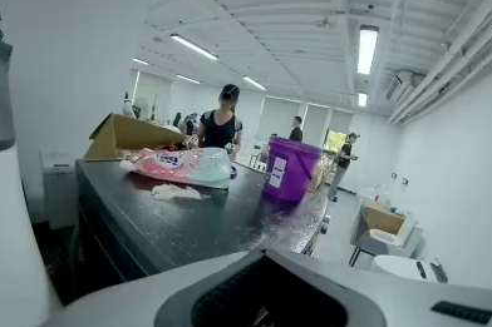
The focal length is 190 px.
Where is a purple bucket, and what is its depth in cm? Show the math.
Location: (288, 171)
Edges: (267, 165), (312, 177)
Size in the image = √((312 − 267)² + (177 − 165)²) = 47 px
Actual size ≈ 13.2 cm
Depth = focal length × actual size / size in the image = 190 × 13.2 / 47 = 53.4 cm
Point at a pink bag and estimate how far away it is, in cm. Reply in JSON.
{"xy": [173, 163], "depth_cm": 43.9}
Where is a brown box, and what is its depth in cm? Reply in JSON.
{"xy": [124, 135], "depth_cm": 85.9}
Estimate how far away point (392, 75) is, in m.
2.813
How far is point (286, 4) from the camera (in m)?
1.936
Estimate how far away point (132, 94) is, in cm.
399.9
